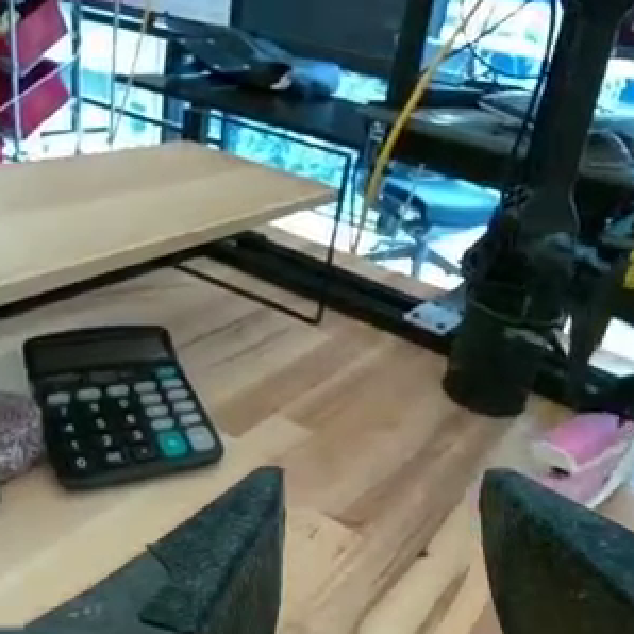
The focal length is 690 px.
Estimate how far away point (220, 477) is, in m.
0.512
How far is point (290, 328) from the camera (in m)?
0.756
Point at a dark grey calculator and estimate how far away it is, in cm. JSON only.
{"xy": [128, 422], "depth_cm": 50.6}
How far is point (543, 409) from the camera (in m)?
0.689
